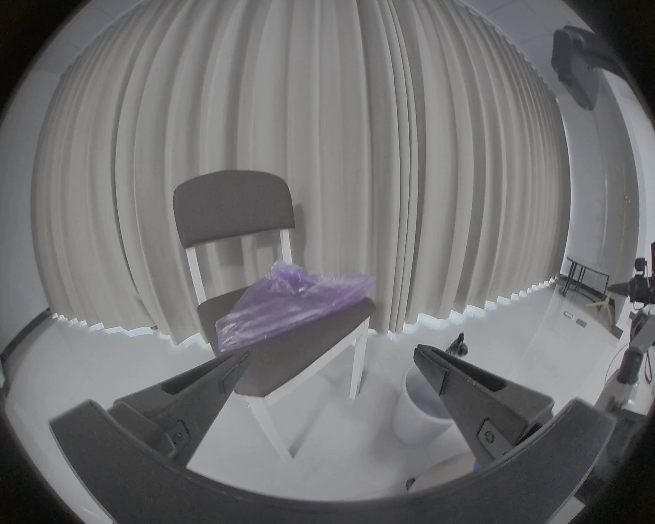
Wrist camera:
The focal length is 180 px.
pixel 367,388 camera distance ... 0.600m
pixel 332,257 depth (from camera) ... 0.811m
pixel 434,300 or pixel 198,290 in front ... Pixel 198,290
depth to pixel 195,220 ... 0.406m
pixel 422,401 camera range ... 0.495m
pixel 422,401 distance from pixel 332,257 ... 0.700m
